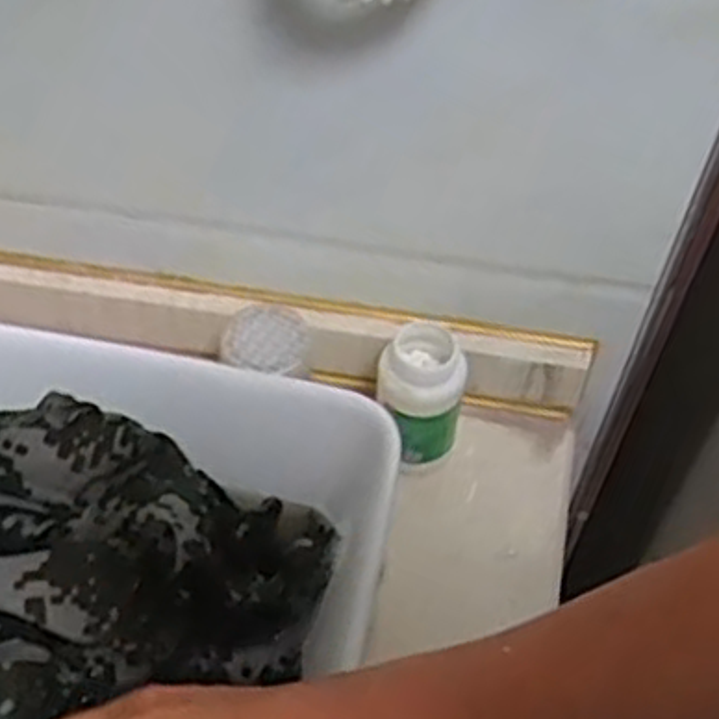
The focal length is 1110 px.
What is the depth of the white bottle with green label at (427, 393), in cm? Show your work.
Edges: (428, 321), (410, 466)
Actual span ≈ 9.5 cm
Span in the image = √((428 − 410)² + (466 − 321)²) = 146 px
Distance from the camera = focal length × actual span ÷ span in the image = 1110 × 9.5 ÷ 146 = 72.2 cm
